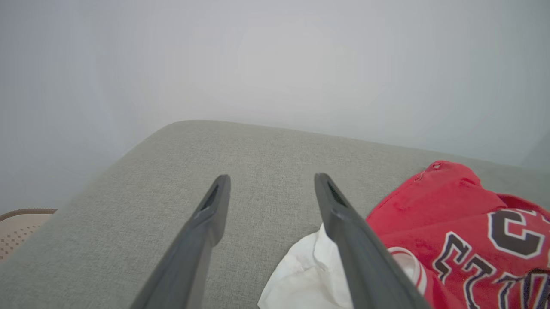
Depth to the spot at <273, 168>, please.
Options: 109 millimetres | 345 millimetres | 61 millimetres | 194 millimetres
345 millimetres
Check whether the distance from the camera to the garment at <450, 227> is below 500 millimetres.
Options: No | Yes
Yes
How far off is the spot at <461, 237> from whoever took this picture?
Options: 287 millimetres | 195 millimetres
195 millimetres
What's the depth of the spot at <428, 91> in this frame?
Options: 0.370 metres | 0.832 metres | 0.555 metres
0.555 metres
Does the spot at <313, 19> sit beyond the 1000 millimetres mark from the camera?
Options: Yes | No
No
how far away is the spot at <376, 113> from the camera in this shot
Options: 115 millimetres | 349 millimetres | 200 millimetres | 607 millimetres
607 millimetres
